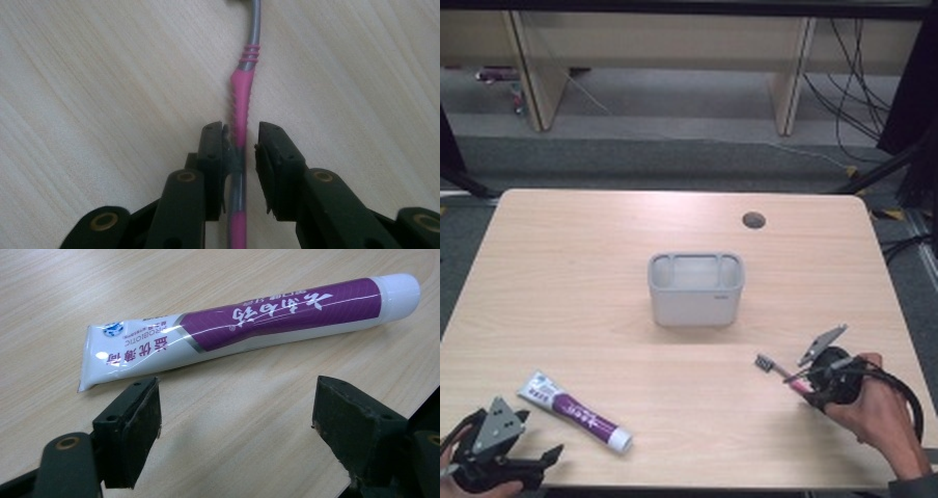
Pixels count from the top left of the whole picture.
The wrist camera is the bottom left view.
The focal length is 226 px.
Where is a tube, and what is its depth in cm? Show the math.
Location: (249, 327)
Edge pixels: (83, 359), (418, 285)
Size in the image = √((418 − 83)² + (359 − 285)²) = 343 px
Real size ≈ 19.8 cm
Depth = focal length × real size ÷ size in the image = 226 × 19.8 ÷ 343 = 13.0 cm
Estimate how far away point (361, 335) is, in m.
0.146
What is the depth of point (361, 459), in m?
0.068
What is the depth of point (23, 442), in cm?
12.5
